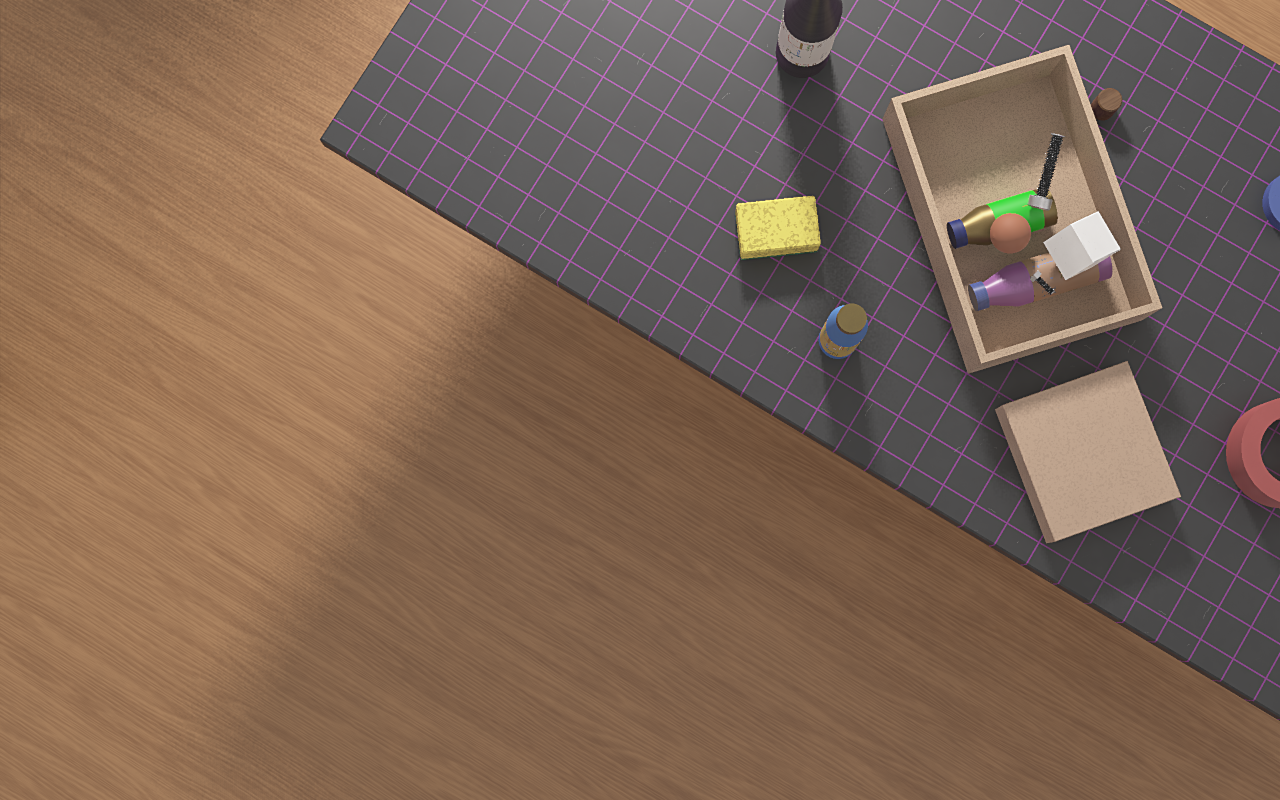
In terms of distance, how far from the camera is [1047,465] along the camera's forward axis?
1.765m

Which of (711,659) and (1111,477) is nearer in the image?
(1111,477)

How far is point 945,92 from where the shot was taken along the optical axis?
70.72 inches

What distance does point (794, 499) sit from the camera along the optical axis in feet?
7.940

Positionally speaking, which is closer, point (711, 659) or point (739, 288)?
point (739, 288)

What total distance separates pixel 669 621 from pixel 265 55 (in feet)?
3.414

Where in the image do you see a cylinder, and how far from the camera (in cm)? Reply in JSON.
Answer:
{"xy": [1106, 103], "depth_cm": 182.2}

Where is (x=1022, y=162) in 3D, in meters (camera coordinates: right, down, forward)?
(0.423, -0.263, 1.847)

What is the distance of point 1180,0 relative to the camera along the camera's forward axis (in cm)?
251.1

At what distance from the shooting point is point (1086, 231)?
5.685ft

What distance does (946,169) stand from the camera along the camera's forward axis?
1.847 m

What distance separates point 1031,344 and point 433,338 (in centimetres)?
100.6

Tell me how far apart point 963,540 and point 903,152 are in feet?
2.583

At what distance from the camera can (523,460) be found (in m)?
2.432

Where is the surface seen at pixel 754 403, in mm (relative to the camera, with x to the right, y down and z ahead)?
(126, 4, 1836)

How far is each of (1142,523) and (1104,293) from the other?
25.3 cm

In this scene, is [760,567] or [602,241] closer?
[602,241]

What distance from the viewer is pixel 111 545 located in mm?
2422
